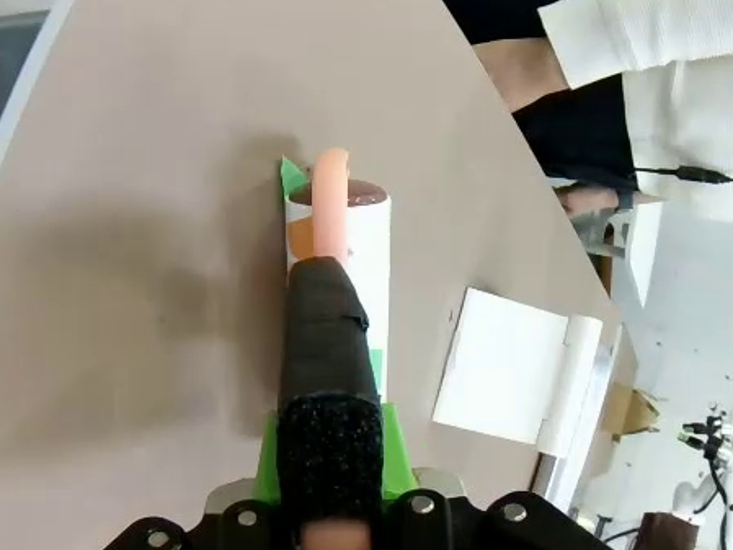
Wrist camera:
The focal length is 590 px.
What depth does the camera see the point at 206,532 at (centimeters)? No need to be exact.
about 10 centimeters

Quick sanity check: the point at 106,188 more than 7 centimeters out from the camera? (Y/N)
Y

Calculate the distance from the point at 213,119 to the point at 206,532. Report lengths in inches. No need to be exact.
about 6 inches

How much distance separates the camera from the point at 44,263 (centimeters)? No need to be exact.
about 16 centimeters

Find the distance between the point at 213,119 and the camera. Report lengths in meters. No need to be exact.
about 0.21 meters

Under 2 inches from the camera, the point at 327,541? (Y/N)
N

